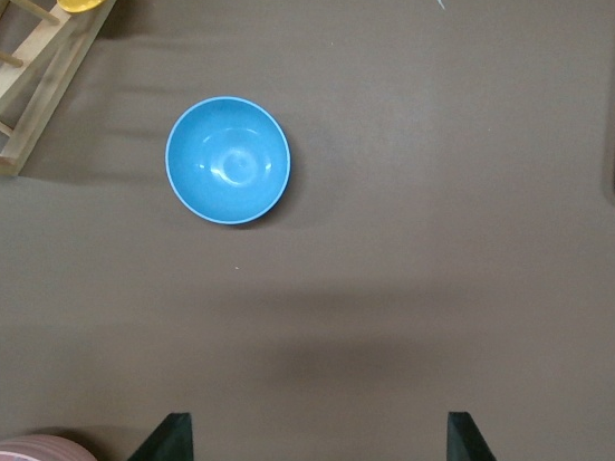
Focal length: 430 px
The horizontal and vertical correction to target the blue bowl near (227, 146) is 13.0 cm to the left and 16.1 cm up.
The camera's distance to the blue bowl comes out to 49.7 cm.
